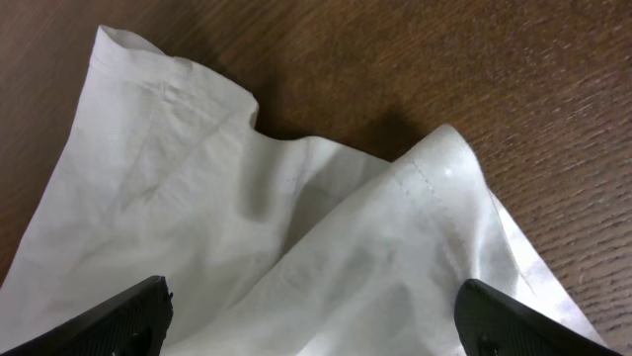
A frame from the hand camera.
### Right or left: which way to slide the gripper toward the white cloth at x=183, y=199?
Left, judging by the image.

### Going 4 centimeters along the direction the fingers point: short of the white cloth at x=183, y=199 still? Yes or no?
Yes

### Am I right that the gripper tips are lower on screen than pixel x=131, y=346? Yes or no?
No.

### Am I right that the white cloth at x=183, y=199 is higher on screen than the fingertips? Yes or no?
Yes.

